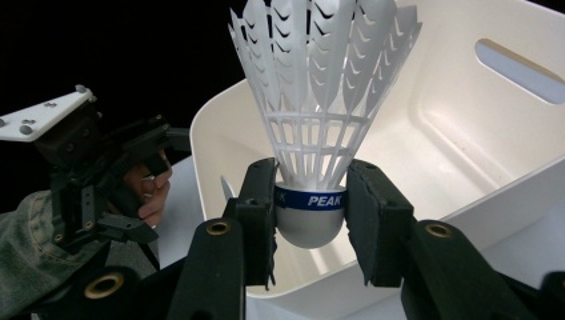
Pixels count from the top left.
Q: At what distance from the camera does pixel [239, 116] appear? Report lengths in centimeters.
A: 27.6
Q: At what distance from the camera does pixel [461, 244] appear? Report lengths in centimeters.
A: 6.2
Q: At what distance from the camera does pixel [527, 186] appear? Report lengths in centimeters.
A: 14.4
